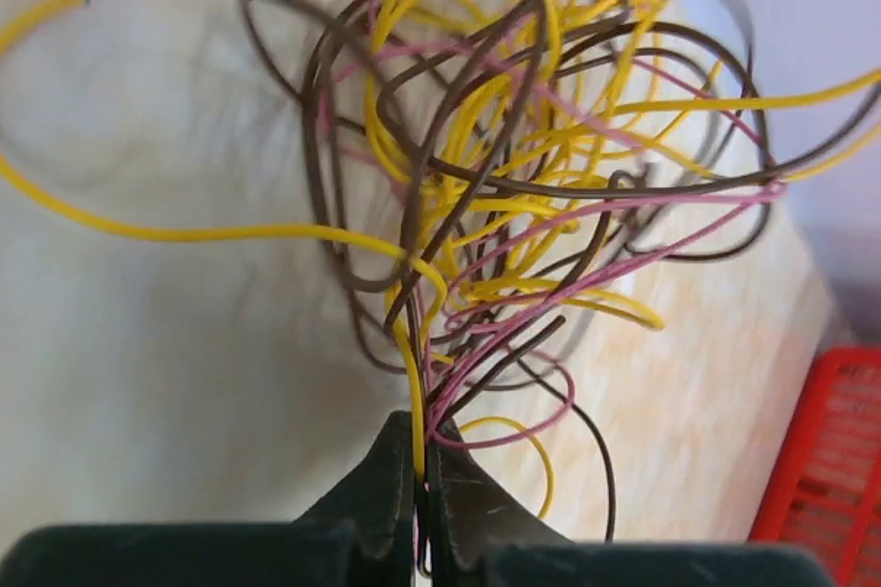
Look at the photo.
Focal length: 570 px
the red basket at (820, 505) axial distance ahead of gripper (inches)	5
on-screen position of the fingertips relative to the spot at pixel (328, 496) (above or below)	above
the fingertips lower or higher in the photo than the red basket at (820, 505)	higher
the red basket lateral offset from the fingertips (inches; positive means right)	+12
